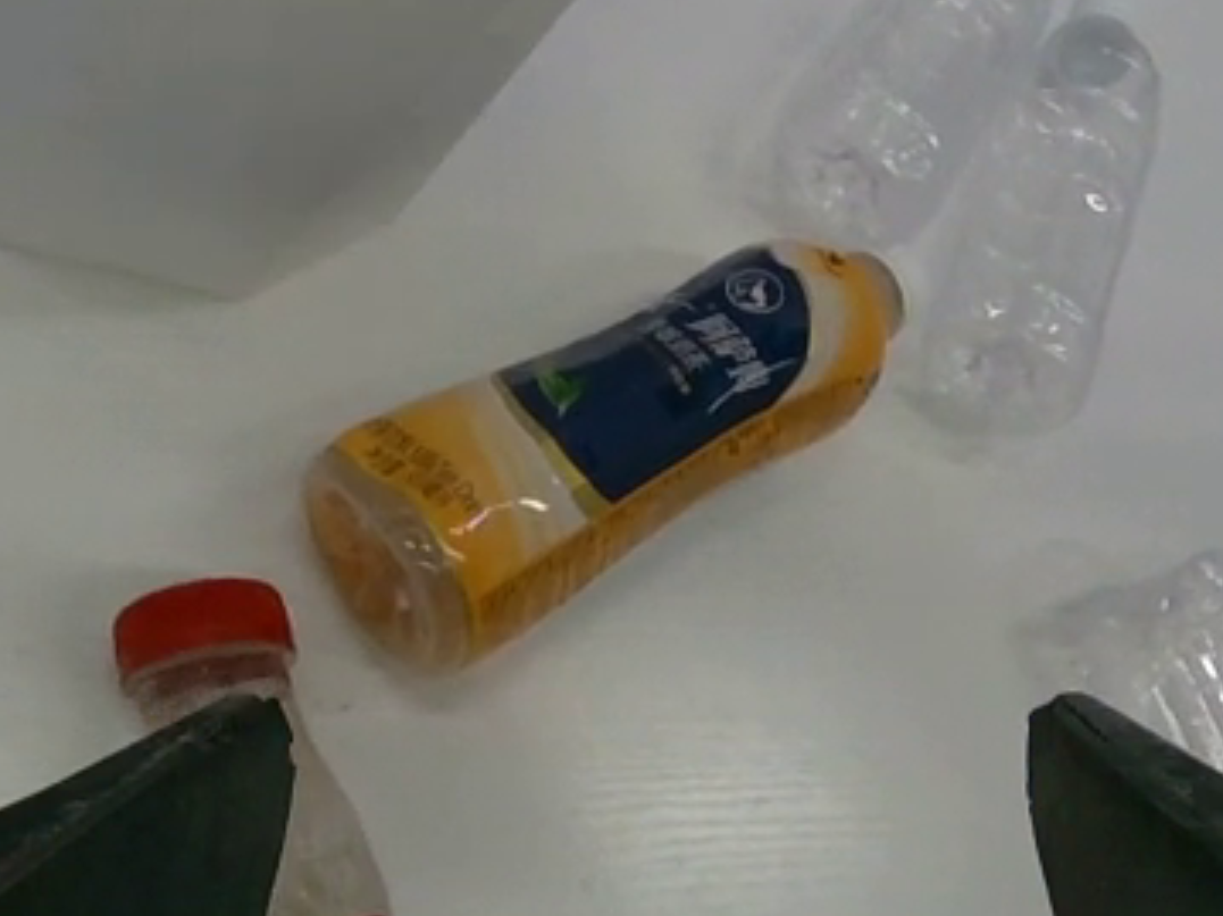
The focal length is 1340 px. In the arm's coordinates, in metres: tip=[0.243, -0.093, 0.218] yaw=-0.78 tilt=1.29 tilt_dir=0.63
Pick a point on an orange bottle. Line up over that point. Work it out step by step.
Orange bottle: at (601, 444)
Spot straight below the gripper: (326, 887)
Offset right in the image ≈ 0.055 m
Offset up in the image ≈ 0.111 m
Image right, in the arm's axes = (cos(yaw), sin(yaw)) = (cos(-0.78), sin(-0.78)) = (0.711, -0.703)
Image up, in the arm's axes = (-sin(yaw), cos(yaw)) = (0.703, 0.711)
Move = offset right · image right + offset up · image up = 0.055 · (0.711, -0.703) + 0.111 · (0.703, 0.711) = (0.117, 0.040) m
New position = tip + move = (0.243, -0.093) + (0.117, 0.040) = (0.360, -0.053) m
Distance to move = √(0.117² + 0.040²) = 0.124 m
Lined up before the move (within 0.02 m)? 0.124 ≥ 0.02, so no
